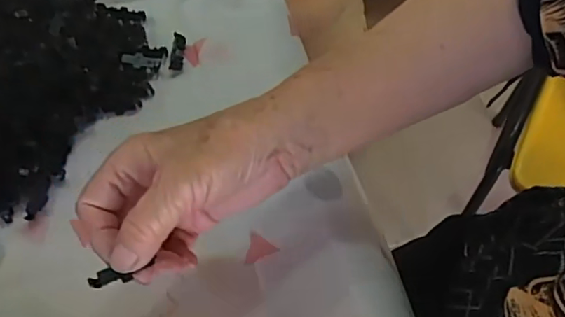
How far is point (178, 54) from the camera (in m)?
0.449
